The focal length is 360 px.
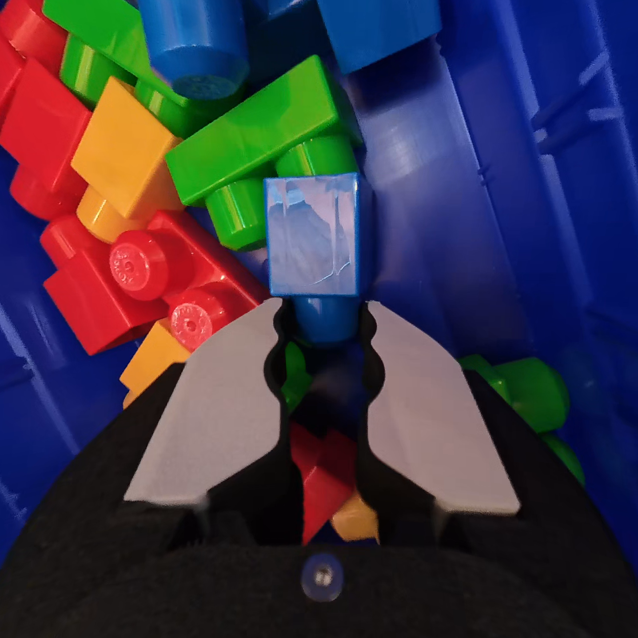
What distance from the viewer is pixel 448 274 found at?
0.142 metres

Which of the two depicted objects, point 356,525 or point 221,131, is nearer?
point 221,131

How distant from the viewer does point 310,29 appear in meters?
0.120

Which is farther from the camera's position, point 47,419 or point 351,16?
point 47,419

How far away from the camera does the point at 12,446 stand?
0.137m

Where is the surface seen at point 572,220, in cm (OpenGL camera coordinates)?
(6.0, 2.3, -8.4)

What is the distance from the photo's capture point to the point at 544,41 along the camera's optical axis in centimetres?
7.1

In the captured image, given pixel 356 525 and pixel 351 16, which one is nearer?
pixel 351 16

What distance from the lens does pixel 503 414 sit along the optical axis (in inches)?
3.12

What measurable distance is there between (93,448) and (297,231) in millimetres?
80

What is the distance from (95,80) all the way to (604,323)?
183mm

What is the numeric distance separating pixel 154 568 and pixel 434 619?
0.125ft

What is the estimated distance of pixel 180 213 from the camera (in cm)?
16.0

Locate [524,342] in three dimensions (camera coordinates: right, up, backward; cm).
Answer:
(8.2, -0.9, -14.0)

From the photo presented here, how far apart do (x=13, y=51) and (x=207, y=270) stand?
10.5 cm

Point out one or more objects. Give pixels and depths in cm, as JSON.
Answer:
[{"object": "blue one-stud block", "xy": [313, 234], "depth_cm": 11.5}, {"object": "blue bin", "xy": [592, 227], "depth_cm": 7.6}]

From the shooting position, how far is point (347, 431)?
17.2 cm

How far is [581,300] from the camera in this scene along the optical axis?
0.295 feet
